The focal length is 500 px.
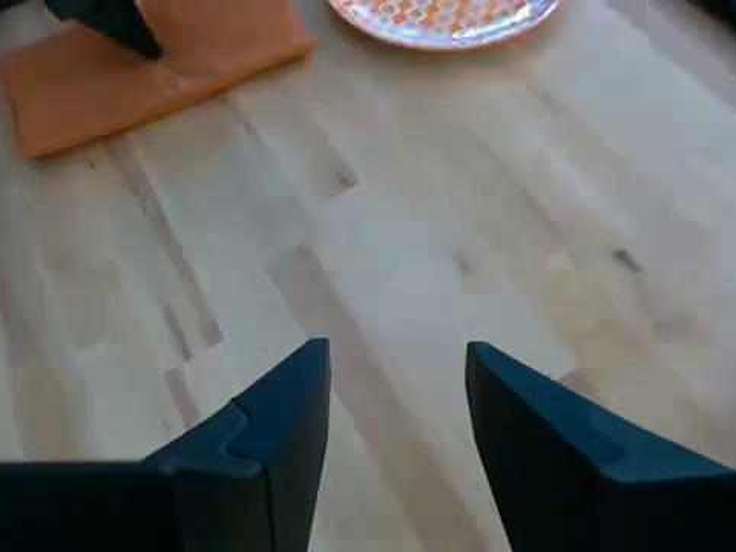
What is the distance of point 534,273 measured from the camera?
12.65 inches

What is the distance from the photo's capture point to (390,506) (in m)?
0.27

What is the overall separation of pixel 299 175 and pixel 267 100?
7.8 centimetres

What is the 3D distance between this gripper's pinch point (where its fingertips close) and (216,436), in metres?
0.05

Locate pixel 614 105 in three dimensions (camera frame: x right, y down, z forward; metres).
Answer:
(0.184, -0.128, 0.375)

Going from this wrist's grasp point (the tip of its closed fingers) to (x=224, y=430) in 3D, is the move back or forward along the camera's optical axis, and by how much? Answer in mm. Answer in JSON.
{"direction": "back", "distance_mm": 44}

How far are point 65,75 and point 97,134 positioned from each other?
0.219ft

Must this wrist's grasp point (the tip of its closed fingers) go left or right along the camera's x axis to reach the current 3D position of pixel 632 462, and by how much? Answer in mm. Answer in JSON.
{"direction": "right", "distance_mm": 24}

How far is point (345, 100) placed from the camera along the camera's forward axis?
1.261 feet

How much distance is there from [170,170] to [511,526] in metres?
0.35

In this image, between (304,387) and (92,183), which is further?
(92,183)

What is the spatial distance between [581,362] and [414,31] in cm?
28.8

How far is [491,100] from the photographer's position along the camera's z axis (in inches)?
14.97

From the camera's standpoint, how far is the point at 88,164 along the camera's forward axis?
368 mm

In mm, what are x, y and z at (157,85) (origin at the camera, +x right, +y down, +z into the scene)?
(-165, -150, 383)

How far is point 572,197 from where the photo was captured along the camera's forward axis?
34.4 centimetres

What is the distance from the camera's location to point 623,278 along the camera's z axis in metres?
0.32

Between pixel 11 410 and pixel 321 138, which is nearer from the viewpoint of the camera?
pixel 11 410

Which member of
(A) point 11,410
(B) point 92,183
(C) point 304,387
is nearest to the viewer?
(C) point 304,387

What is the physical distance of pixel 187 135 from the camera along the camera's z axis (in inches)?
14.83

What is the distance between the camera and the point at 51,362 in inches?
12.09

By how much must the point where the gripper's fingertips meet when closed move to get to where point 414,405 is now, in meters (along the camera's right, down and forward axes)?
(0.020, 0.057, 0.181)

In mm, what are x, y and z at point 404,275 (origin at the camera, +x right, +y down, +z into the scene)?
(23, 0, 324)

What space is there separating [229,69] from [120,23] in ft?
0.27

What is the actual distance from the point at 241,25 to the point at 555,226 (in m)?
0.30

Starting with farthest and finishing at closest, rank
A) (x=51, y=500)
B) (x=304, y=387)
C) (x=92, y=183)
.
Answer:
(x=92, y=183)
(x=304, y=387)
(x=51, y=500)

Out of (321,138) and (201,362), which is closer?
(201,362)
